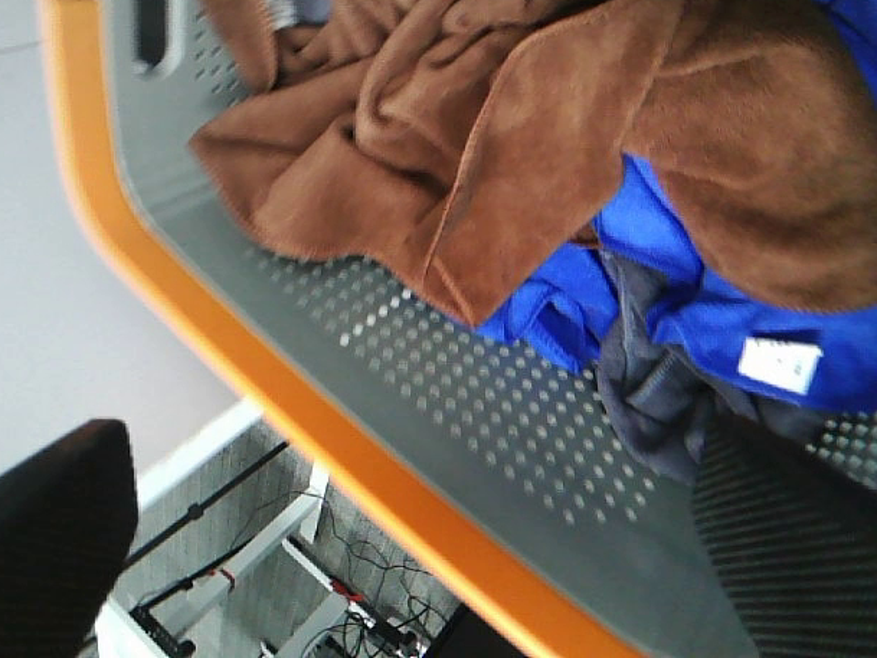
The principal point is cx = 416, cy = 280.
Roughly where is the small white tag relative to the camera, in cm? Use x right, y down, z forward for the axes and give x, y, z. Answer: (14.9, 3.4, 29.3)
